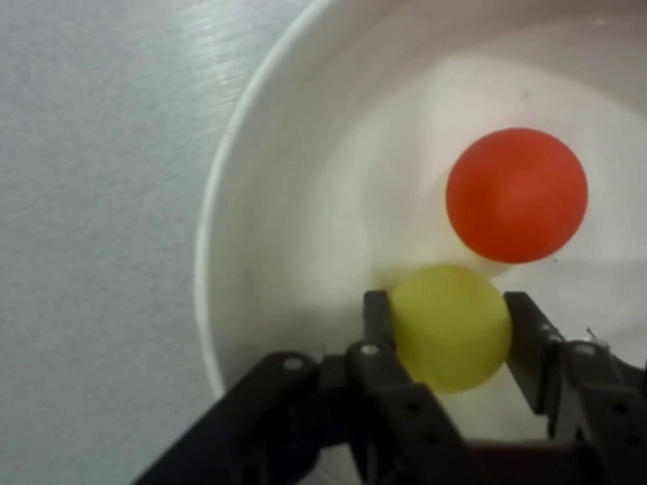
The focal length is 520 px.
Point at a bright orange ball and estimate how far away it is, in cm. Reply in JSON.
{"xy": [517, 187], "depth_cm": 14.7}
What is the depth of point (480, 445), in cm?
9.7
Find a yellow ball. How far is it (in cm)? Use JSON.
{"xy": [450, 310], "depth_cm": 15.4}
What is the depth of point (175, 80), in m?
0.189
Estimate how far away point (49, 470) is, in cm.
23.5
